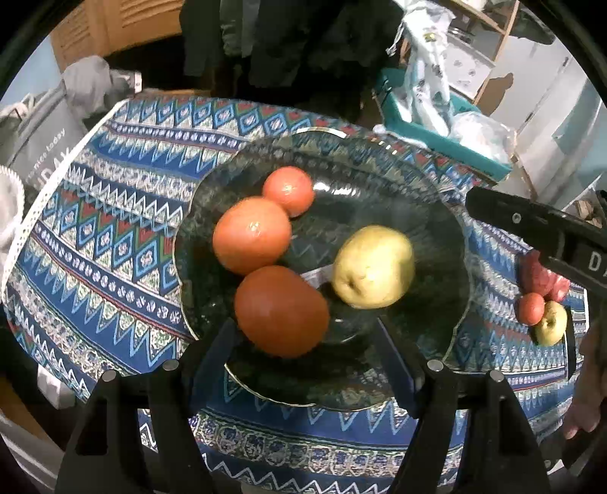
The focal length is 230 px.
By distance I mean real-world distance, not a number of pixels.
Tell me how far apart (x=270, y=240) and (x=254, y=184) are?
7.9 centimetres

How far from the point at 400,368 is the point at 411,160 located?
0.28m

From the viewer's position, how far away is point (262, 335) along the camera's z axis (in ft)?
0.43

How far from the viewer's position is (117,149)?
0.23m

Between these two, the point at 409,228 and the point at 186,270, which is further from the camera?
the point at 409,228

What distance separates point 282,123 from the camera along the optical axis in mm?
259

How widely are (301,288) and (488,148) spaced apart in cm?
58.0

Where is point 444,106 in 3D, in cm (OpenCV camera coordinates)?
(31.1, -32.4, 35.8)

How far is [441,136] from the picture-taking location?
34.4 centimetres

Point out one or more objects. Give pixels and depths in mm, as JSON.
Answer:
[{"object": "bowl", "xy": [429, 198], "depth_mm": 200}, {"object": "pear", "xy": [374, 267], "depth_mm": 148}]

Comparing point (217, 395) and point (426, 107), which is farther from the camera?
point (426, 107)

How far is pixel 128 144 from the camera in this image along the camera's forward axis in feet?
0.77

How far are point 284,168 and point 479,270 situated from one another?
232 millimetres

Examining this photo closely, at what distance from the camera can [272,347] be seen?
0.13 m

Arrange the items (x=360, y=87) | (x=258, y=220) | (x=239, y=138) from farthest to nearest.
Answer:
1. (x=360, y=87)
2. (x=239, y=138)
3. (x=258, y=220)

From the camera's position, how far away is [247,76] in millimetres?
369

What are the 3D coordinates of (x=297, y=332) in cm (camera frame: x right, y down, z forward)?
(-0.3, 4.5, 13.3)

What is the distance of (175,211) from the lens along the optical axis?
0.22 meters
